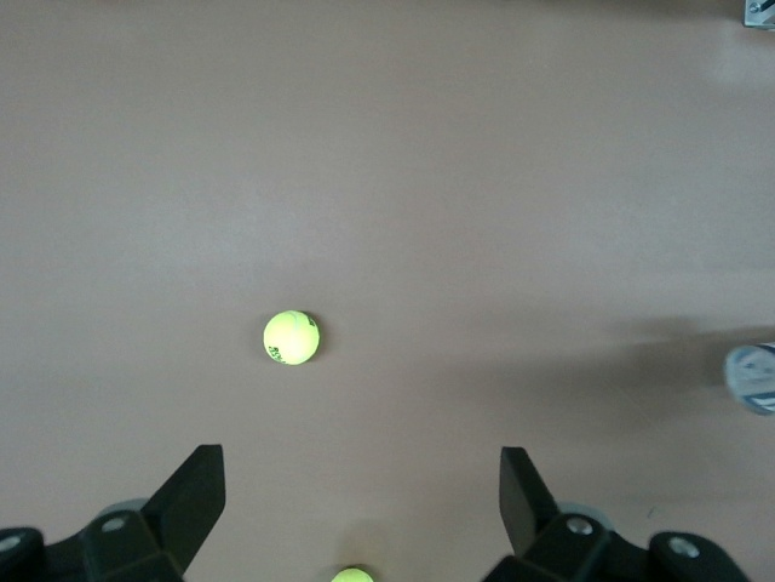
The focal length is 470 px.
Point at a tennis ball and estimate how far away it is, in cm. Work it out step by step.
Location: (292, 334)
Edge pixels: (264, 337), (319, 337)
Size in pixels = 319 - 264 = 55 px
True size ≈ 6.6 cm
Depth = focal length × true size / size in pixels = 470 × 6.6 / 55 = 56.4 cm
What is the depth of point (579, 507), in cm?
64.2
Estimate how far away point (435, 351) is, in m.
0.627
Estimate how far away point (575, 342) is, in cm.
62.7
